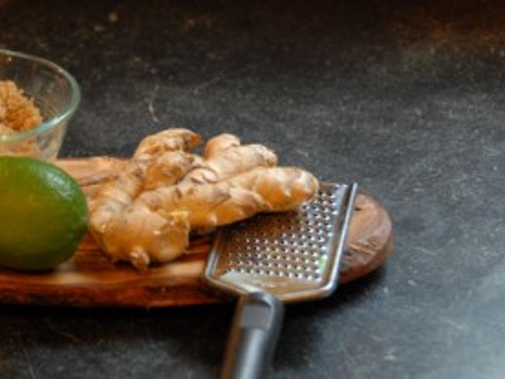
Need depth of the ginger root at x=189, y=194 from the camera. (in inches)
33.5 in

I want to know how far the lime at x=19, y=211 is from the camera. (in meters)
0.814 m

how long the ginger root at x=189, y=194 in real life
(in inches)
4.1 in

